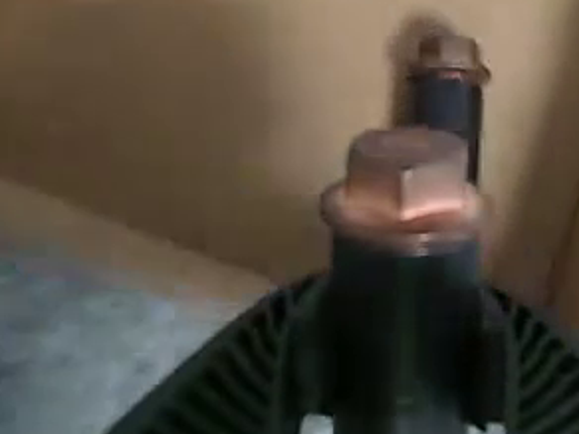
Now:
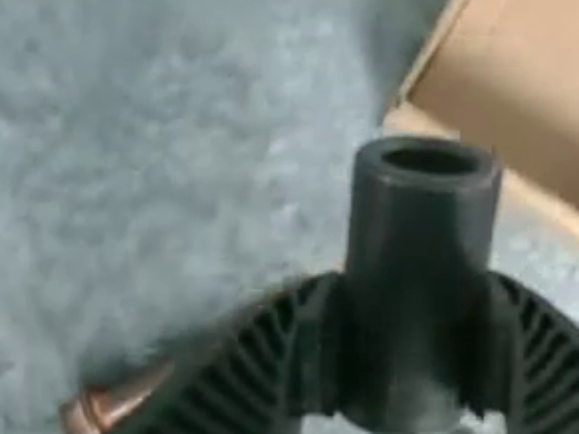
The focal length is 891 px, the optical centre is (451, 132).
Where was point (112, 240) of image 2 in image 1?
out of view
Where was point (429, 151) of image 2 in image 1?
on the gripper
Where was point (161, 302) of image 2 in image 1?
out of view
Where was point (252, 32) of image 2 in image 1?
out of view
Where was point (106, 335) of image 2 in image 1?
out of view
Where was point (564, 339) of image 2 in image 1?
on the gripper
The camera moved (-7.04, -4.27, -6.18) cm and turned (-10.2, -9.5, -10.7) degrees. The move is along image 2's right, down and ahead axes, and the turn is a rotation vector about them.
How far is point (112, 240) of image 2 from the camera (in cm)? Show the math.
Match in image 1: out of view, so can't triangulate
Depth: about 25.9 cm
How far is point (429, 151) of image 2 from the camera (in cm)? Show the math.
Match in image 1: it moves with the camera, so can't triangulate
Depth: about 11.8 cm
